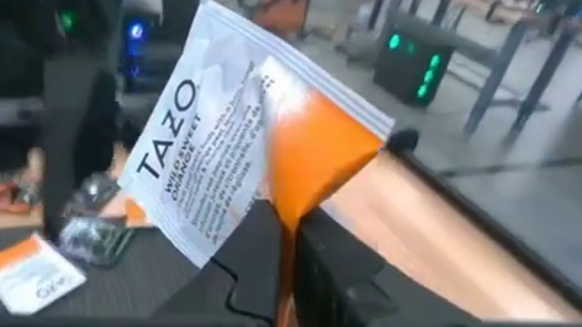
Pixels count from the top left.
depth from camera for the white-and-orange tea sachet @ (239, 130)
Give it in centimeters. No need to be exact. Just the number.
12

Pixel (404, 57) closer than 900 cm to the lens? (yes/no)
Yes

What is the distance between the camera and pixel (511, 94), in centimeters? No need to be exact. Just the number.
373

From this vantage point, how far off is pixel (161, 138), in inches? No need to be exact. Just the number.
5

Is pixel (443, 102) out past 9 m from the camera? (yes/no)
No

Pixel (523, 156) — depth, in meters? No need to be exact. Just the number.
3.26

